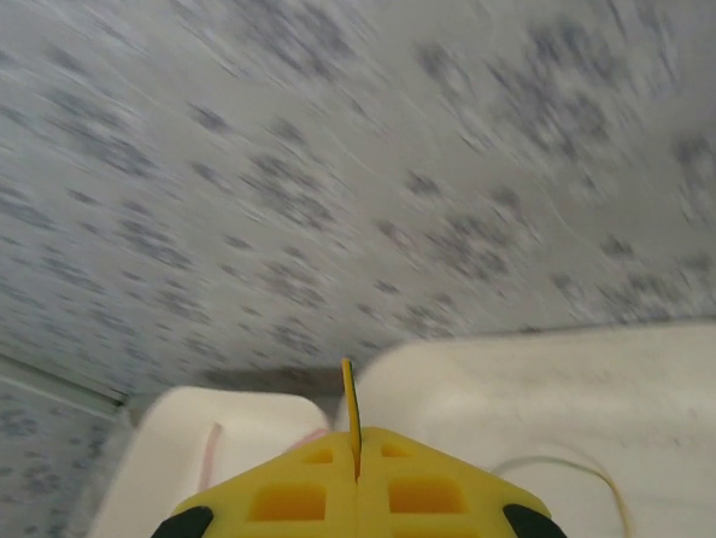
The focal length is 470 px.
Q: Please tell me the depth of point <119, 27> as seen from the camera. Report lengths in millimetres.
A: 156 mm
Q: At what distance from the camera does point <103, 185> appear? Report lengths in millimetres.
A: 237 mm
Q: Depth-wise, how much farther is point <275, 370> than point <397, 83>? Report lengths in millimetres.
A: 286 mm
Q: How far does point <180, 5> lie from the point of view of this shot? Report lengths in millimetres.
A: 145 mm
